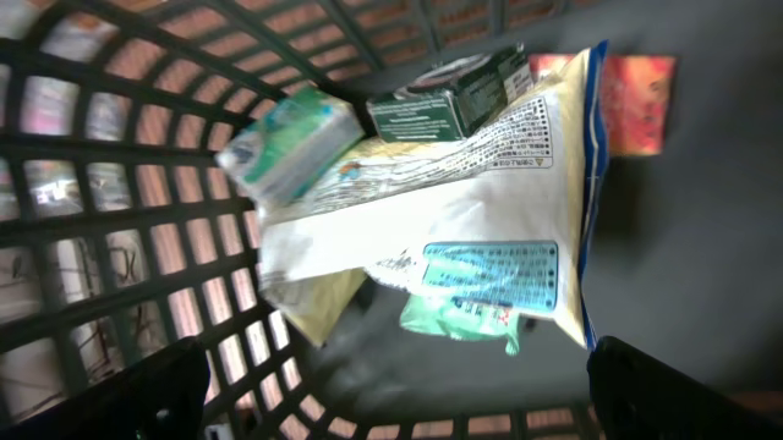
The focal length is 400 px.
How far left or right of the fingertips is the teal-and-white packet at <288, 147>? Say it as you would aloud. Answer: Left fifty-eight millimetres
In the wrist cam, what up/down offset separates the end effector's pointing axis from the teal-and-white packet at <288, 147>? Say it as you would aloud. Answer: Up twelve millimetres
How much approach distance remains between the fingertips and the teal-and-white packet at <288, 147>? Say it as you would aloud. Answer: One hundred forty-two millimetres
